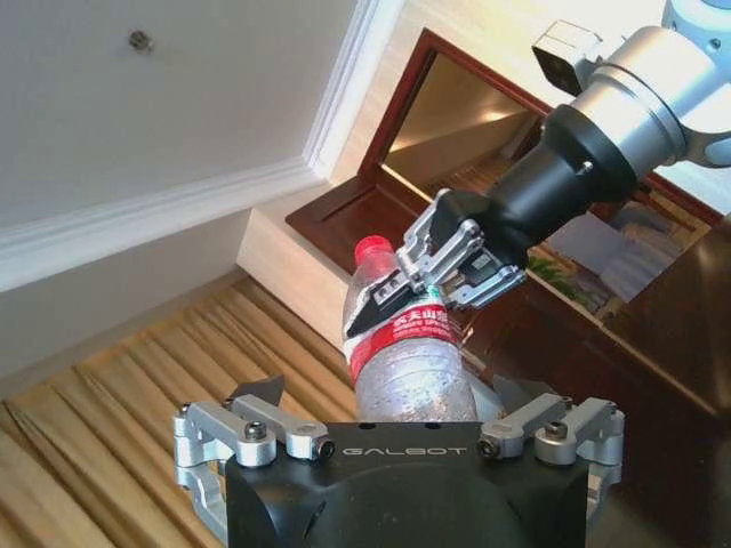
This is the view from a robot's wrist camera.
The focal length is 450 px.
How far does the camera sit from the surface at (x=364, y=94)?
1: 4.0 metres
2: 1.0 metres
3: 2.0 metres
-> 3
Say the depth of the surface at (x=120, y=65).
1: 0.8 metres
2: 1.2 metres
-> 2
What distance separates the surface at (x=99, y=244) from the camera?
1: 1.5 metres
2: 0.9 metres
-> 1
